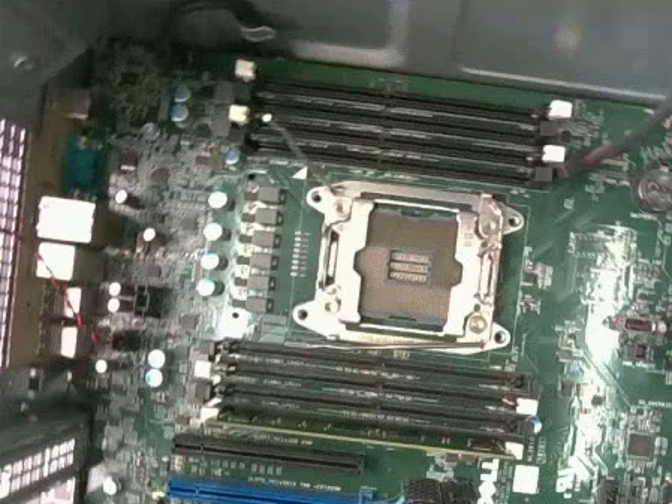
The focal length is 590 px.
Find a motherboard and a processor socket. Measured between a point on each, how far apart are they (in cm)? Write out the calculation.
Motherboard: at (356, 283), depth ≈ 27.5 cm
Processor socket: at (410, 256), depth ≈ 27.9 cm
Difference in the image plane ≈ 2.8 cm
Depth difference = 27.9 − 27.5 = 0.4 cm
Straight-line distance = √(difference in the image plane² + depth difference²) = √(2.8² + 0.4²) = 2.8 cm
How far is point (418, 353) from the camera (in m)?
0.282
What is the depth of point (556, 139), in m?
0.270
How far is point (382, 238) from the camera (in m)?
0.278
